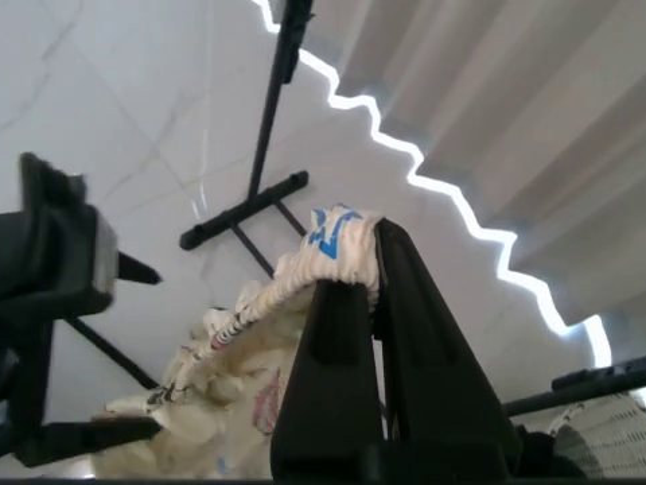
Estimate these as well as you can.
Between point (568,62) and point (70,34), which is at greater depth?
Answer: point (70,34)
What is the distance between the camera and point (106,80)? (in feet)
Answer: 4.1 feet
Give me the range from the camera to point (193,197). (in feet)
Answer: 3.8 feet
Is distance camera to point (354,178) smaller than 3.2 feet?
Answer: no
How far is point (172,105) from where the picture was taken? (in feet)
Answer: 4.2 feet
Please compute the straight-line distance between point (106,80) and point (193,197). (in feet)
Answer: 1.5 feet
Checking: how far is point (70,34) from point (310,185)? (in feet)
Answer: 2.8 feet
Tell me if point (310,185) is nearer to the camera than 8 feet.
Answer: yes
